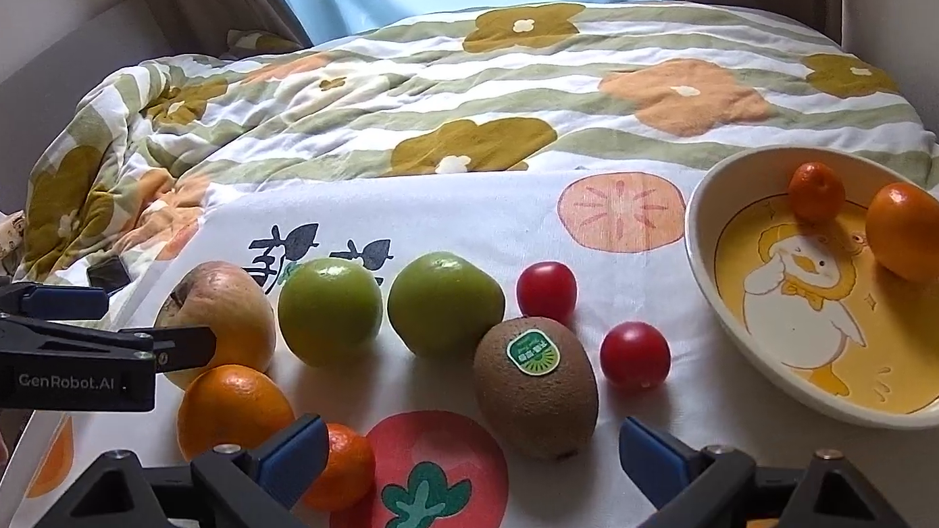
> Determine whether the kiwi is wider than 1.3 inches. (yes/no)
Yes
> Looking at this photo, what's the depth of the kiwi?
7.6 inches
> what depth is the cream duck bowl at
7.7 inches
